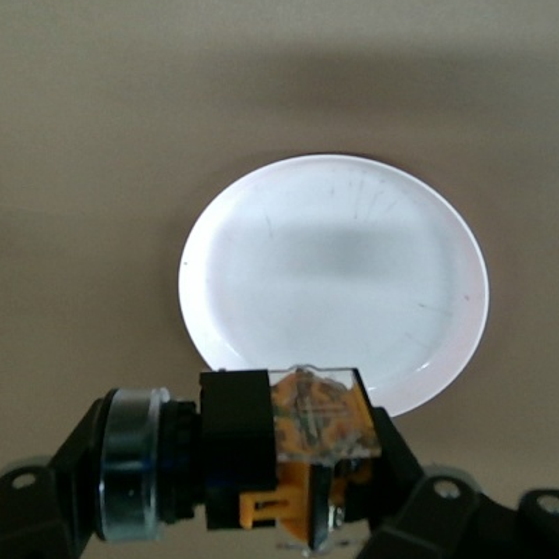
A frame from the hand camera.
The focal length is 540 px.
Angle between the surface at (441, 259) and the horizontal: 13 degrees
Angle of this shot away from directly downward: 29 degrees
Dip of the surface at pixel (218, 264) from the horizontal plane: 16 degrees
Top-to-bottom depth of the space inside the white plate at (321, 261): 1.4 centimetres
